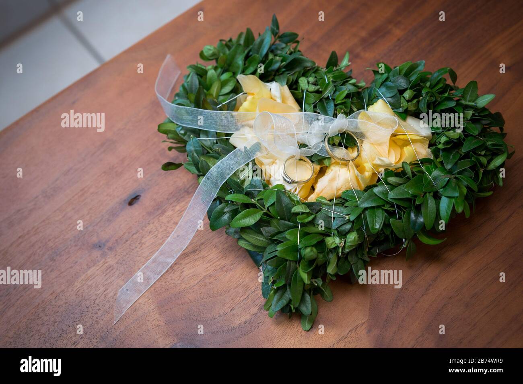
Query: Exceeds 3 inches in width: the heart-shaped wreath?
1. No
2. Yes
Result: 2.
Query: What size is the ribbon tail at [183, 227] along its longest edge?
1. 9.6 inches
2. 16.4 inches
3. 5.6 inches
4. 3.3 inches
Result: 3.
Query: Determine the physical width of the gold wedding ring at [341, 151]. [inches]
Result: 0.8 inches
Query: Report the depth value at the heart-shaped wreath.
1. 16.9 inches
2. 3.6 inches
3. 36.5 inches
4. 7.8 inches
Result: 1.
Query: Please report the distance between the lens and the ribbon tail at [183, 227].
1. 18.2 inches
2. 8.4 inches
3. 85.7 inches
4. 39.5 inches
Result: 1.
